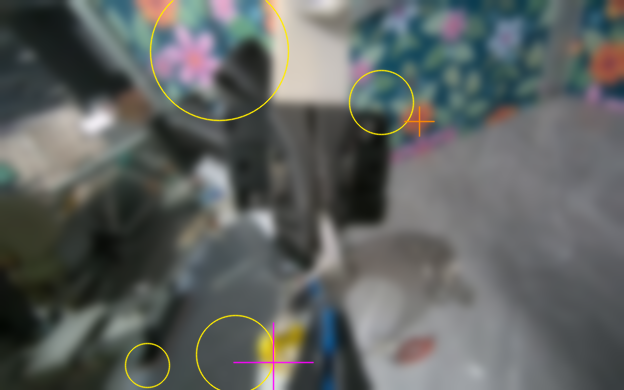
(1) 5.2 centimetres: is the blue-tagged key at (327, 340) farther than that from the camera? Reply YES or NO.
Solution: YES
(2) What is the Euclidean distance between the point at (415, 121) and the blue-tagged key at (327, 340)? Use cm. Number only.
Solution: 72.2
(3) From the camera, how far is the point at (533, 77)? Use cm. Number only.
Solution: 63.9
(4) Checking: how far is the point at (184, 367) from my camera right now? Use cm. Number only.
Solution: 46.7
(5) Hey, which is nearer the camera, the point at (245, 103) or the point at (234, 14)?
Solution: point at (245, 103)
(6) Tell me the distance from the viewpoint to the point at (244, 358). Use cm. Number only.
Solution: 42.9
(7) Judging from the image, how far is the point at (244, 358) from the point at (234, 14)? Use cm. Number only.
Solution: 70.0
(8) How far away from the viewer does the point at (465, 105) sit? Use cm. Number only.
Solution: 67.1
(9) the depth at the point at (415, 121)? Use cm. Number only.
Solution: 69.0
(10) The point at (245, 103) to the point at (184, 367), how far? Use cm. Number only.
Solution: 59.2
